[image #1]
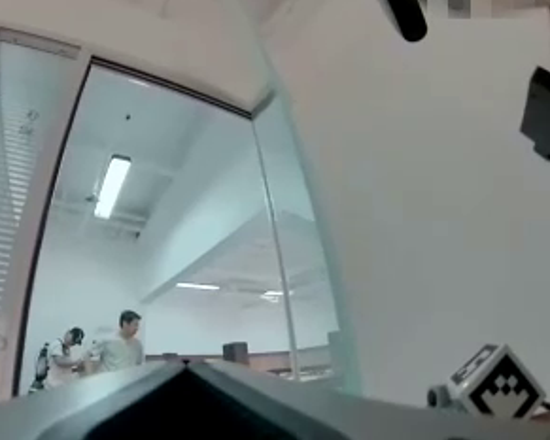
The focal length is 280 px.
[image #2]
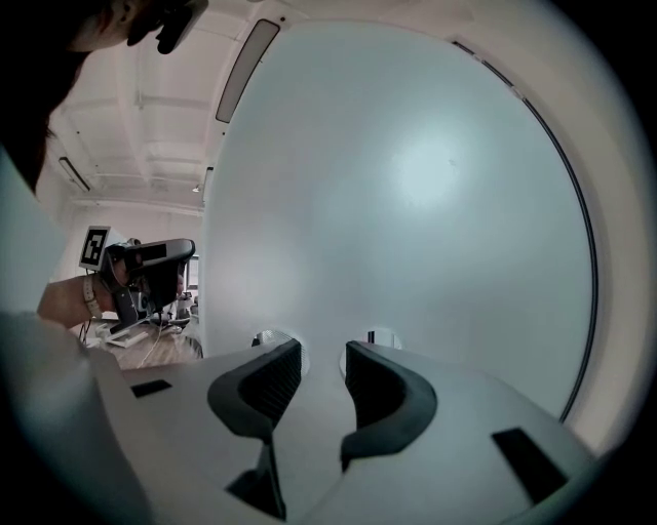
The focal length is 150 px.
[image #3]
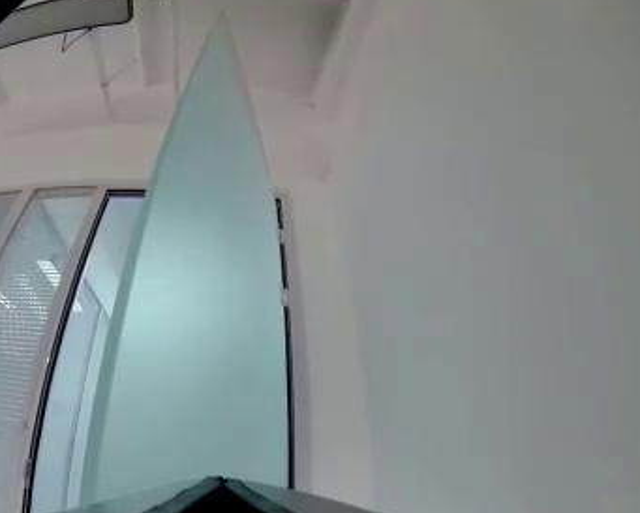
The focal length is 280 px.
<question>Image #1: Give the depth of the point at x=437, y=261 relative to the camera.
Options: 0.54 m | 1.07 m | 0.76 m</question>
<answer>1.07 m</answer>
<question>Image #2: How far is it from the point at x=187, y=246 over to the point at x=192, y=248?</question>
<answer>0.01 m</answer>
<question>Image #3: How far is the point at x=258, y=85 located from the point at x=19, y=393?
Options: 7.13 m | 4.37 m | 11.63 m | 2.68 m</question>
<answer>2.68 m</answer>
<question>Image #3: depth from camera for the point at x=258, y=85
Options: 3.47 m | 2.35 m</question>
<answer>2.35 m</answer>
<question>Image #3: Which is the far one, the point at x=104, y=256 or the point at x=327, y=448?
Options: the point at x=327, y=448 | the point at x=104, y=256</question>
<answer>the point at x=104, y=256</answer>
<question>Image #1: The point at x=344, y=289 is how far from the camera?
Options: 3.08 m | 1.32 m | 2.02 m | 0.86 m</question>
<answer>1.32 m</answer>
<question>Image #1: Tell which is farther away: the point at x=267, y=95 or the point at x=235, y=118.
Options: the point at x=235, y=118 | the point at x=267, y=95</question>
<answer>the point at x=267, y=95</answer>
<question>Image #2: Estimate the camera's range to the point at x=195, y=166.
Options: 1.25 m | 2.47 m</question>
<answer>2.47 m</answer>
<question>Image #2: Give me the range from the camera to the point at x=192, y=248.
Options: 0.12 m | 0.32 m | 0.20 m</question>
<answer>0.20 m</answer>
